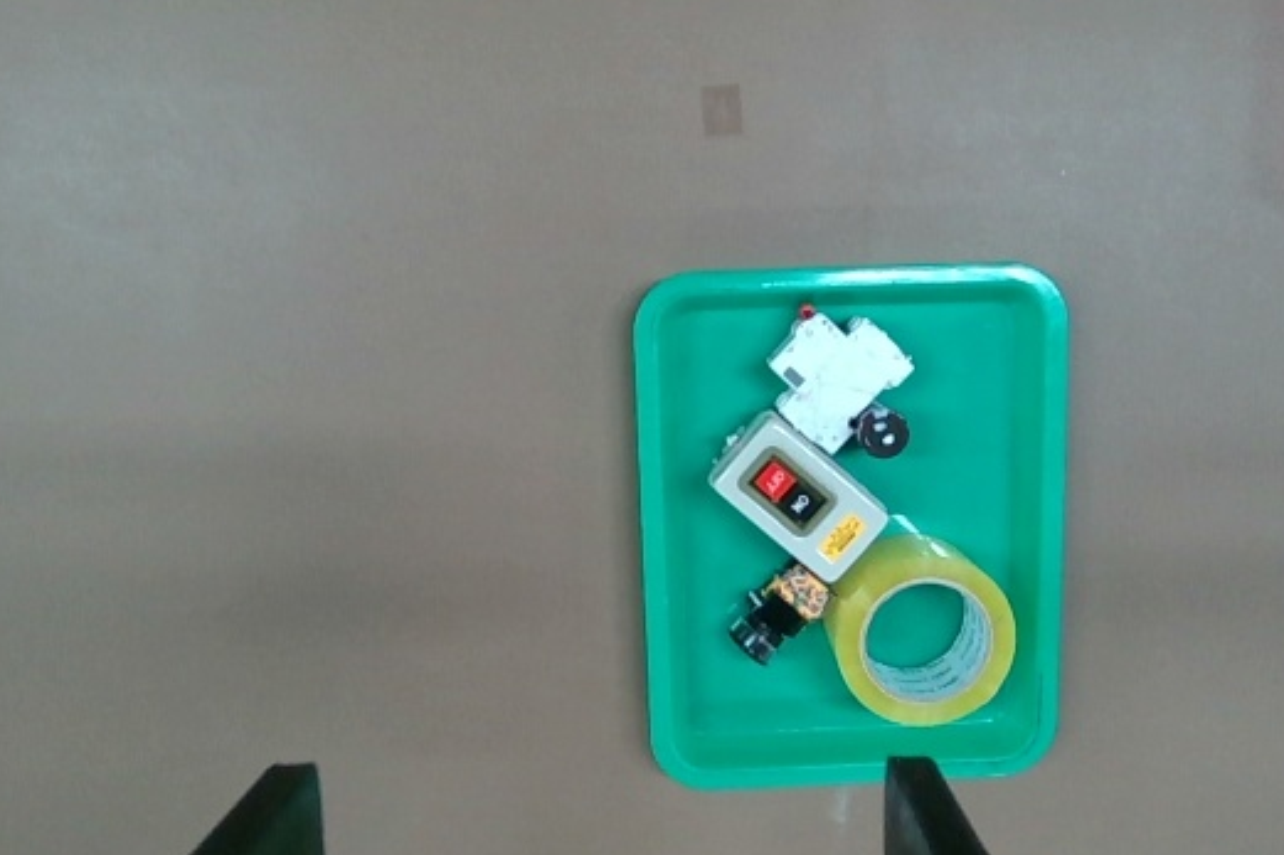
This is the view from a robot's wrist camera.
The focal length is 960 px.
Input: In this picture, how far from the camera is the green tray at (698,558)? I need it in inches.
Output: Close to 24.6 in.
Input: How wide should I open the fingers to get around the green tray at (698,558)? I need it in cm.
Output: I'd put it at 26.7 cm.
